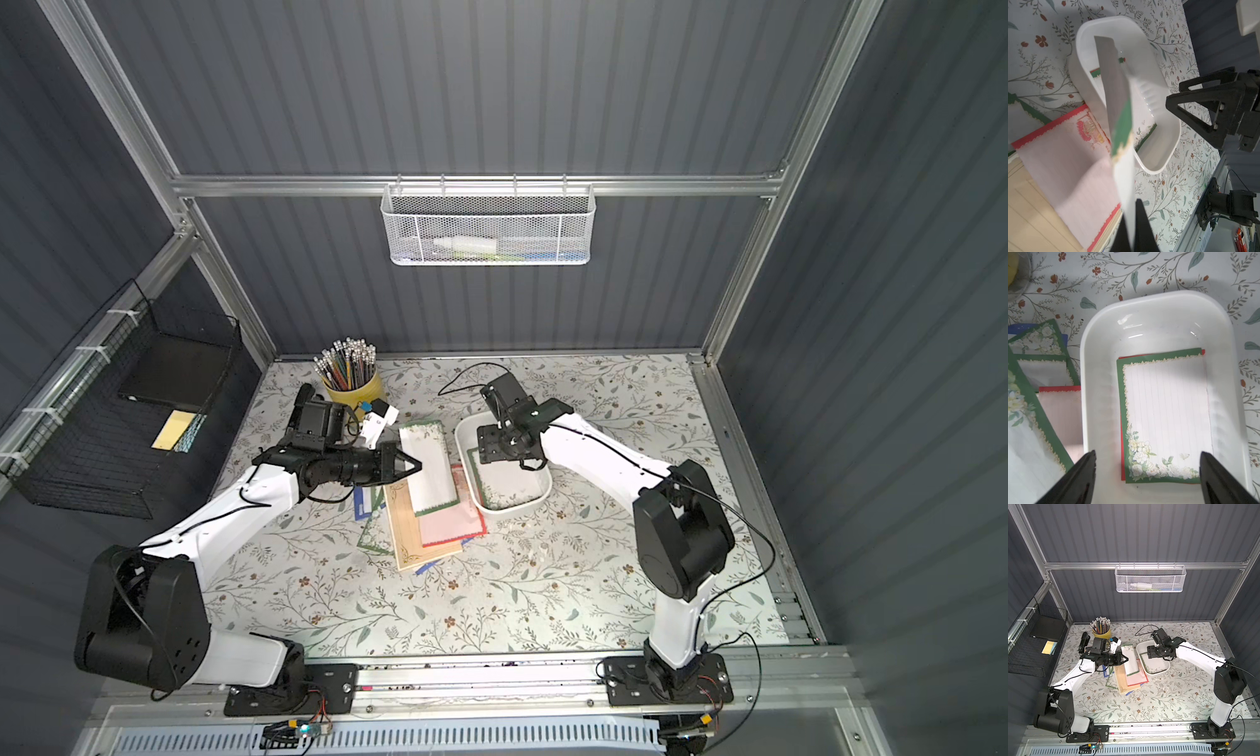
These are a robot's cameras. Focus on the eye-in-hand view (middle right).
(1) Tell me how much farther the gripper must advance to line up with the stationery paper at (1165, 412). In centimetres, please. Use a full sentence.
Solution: Measured along the approach axis, the fingertips are short of the stationery paper at (1165, 412) by 10 centimetres.
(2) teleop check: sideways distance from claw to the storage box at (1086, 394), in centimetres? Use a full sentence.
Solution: Lining my fingers up with the storage box at (1086, 394) takes a sideways move of 7 centimetres to the left.
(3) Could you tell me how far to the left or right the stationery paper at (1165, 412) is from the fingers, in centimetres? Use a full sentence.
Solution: The off-center distance of the stationery paper at (1165, 412) from the gripper centerline is 2 centimetres to the right.
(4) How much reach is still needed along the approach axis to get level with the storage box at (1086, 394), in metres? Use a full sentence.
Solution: The approach depth from the fingertips to the storage box at (1086, 394) is about 0.08 metres.
